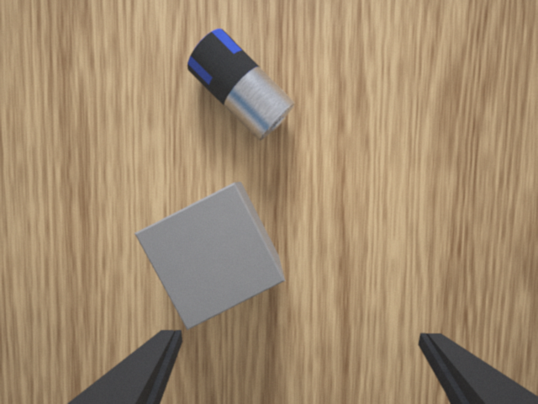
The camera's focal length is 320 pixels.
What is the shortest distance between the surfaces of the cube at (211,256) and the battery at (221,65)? 23 millimetres.
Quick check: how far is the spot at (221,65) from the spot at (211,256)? 86 millimetres.
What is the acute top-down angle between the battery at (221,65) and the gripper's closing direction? 44°.
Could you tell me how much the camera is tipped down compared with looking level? 86°.
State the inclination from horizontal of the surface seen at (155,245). 0°.
